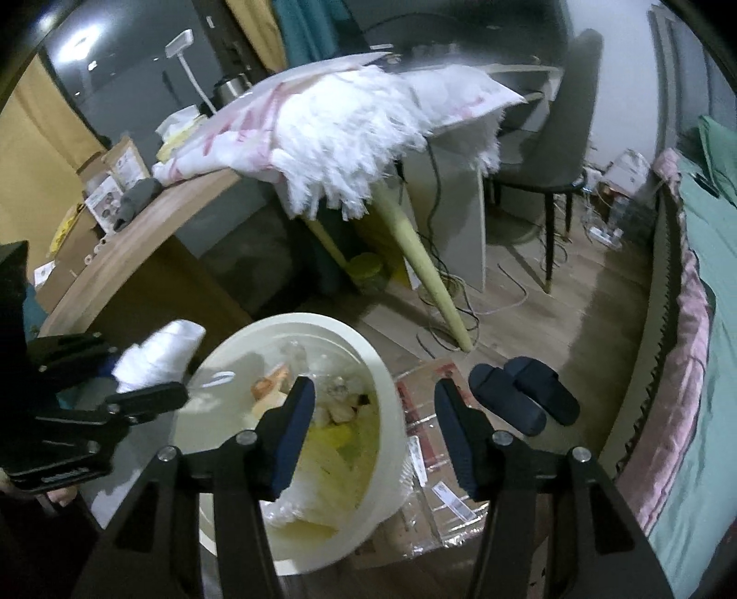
**How much more distant than the white fringed cloth at pixel (350, 138) is point (184, 137)?
(A) 12.3 centimetres
(B) 35.3 centimetres
(C) 59.7 centimetres
(D) 20.9 centimetres**
(D) 20.9 centimetres

**How much more distant than point (320, 350) is point (545, 162)?
(A) 8.4 centimetres
(B) 18.8 centimetres
(C) 12.6 centimetres
(D) 28.3 centimetres**
(D) 28.3 centimetres

**How much more distant than the grey chair at pixel (553, 152) is point (566, 381)?
(A) 13.0 centimetres
(B) 9.1 centimetres**
(A) 13.0 centimetres

**How much more distant than point (317, 415) is point (513, 222)?
(A) 86.4 centimetres
(B) 50.2 centimetres
(C) 29.2 centimetres**
(A) 86.4 centimetres

